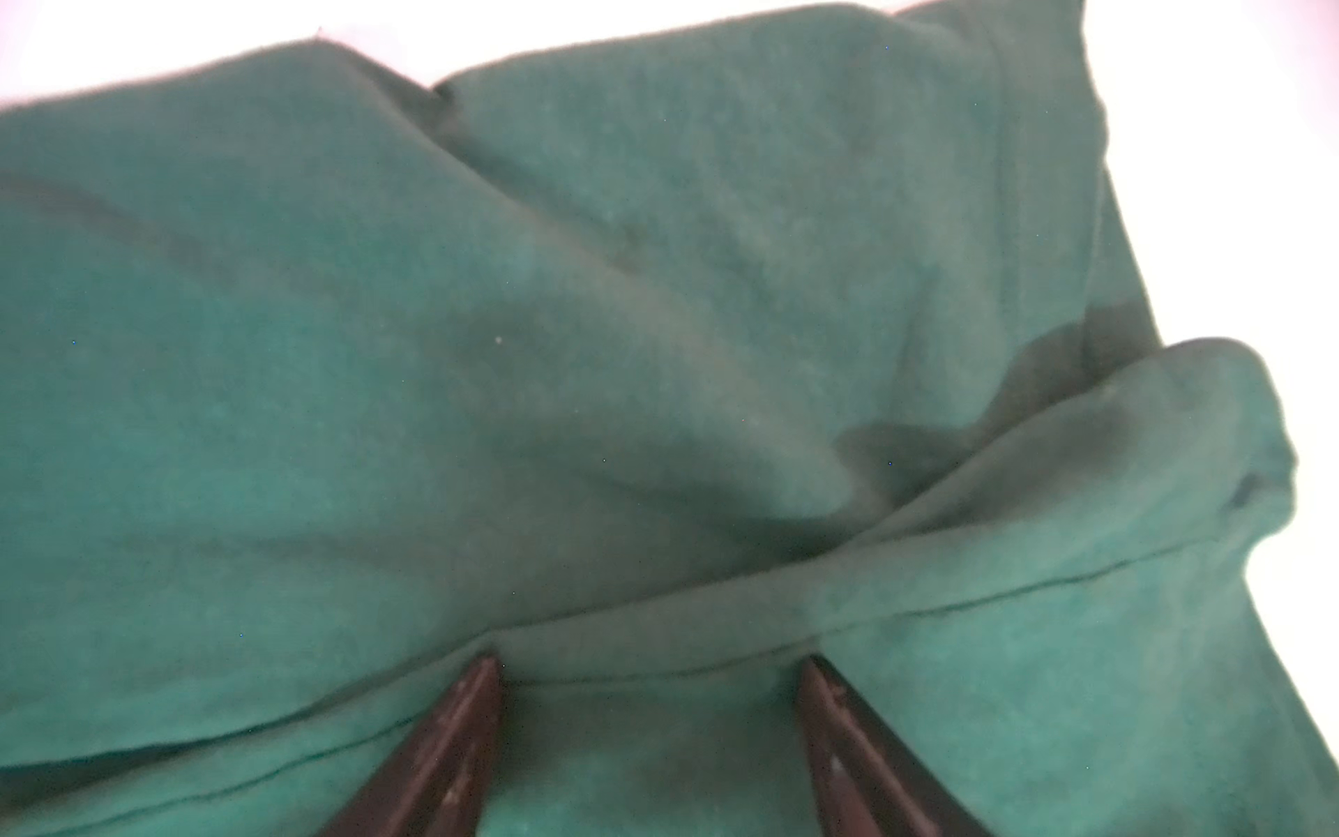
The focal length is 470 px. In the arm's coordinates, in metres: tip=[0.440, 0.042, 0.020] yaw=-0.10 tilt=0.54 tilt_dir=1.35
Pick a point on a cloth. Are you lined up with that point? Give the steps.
Cloth: pixel (579, 326)
Spot straight below the gripper: (637, 677)
Error right in the picture ≈ -0.012 m
Error up in the picture ≈ 0.067 m
Picture right, in the arm's axes = (cos(yaw), sin(yaw)) = (cos(-0.10), sin(-0.10)) = (0.995, -0.100)
Picture up, in the arm's axes = (-sin(yaw), cos(yaw)) = (0.100, 0.995)
Move = error right · picture right + error up · picture up = -0.012 · (0.995, -0.100) + 0.067 · (0.100, 0.995) = (-0.005, 0.068) m
Goal = tip + move = (0.440, 0.042) + (-0.005, 0.068) = (0.435, 0.110) m
Length of the move = √((-0.005)² + 0.068²) = 0.068 m
Lined up (within 0.02 m)? 0.068 ≥ 0.02, so no
